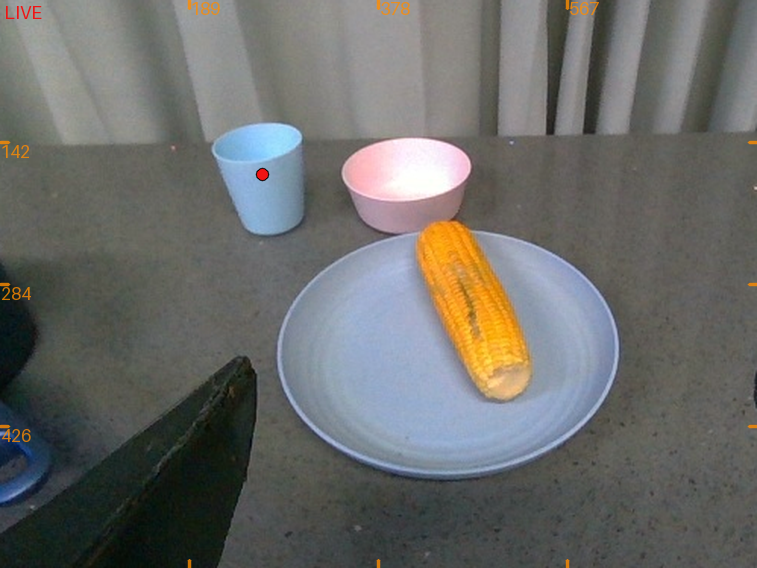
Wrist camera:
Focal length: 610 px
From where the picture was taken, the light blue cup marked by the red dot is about 0.50 metres away.
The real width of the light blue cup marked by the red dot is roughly 0.06 metres.
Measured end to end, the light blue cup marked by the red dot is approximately 0.10 metres.
